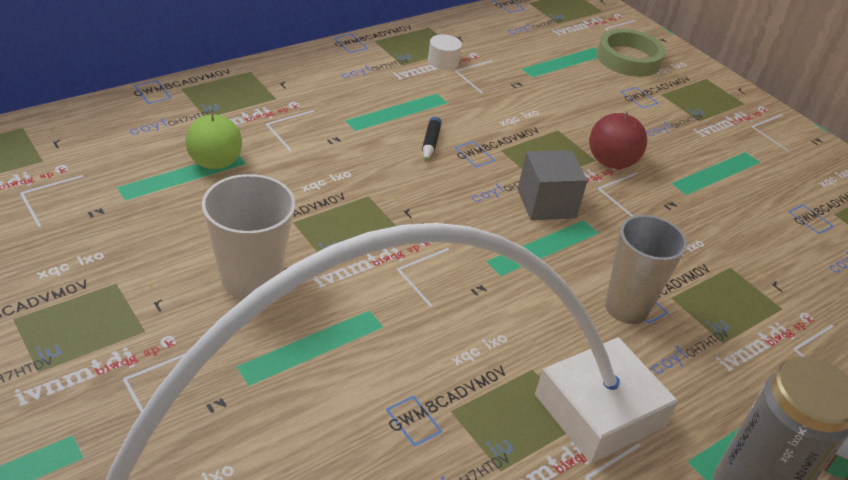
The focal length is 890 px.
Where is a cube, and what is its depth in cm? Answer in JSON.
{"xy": [551, 185], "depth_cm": 98.9}
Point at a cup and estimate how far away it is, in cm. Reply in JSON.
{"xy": [640, 269], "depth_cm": 85.4}
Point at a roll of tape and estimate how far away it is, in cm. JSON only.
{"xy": [627, 62], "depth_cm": 127.7}
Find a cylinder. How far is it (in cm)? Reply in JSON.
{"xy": [444, 51], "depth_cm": 122.8}
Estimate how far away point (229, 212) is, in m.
0.878
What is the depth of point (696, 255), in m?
1.005
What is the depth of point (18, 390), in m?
0.771
